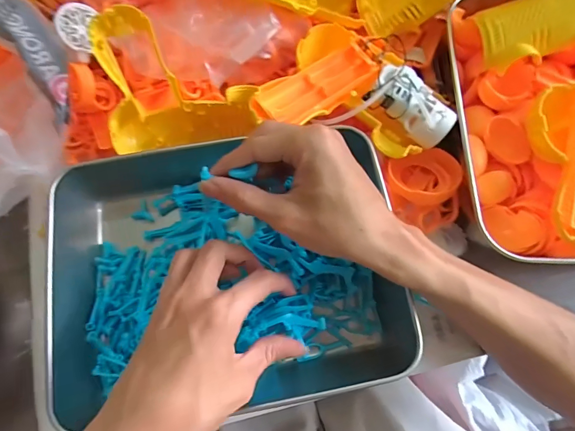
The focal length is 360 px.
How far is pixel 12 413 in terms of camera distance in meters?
0.293

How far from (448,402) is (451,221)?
41.2 centimetres

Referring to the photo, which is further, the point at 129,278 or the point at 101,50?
the point at 129,278

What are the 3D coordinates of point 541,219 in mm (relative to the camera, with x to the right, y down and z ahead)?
(194, 3, 273)

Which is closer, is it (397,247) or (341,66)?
(397,247)

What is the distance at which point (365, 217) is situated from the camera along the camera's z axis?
21.3 cm

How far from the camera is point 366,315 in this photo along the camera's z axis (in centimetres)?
29.3

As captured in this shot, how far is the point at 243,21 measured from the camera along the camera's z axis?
0.287 m

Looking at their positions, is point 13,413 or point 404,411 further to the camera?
point 404,411

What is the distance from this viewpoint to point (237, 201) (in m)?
0.224

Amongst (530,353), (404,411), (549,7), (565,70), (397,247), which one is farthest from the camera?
(404,411)

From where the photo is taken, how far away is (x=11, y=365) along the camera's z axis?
29.8cm

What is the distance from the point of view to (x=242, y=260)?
0.258 m

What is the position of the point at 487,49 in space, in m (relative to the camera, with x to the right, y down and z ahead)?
(0.163, -0.135, 0.291)

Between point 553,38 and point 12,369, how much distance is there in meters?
0.515

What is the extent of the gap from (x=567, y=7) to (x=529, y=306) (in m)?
0.233

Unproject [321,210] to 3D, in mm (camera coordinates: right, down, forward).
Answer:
(20, -3, 211)

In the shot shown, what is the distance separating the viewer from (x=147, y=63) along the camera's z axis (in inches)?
11.24

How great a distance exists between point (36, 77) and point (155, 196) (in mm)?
126

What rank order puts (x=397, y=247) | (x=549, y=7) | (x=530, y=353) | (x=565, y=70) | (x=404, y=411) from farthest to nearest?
(x=404, y=411) > (x=565, y=70) > (x=549, y=7) > (x=530, y=353) > (x=397, y=247)

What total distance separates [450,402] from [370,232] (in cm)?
49.9

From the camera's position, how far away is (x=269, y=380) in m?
0.283

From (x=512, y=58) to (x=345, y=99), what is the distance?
0.134 m
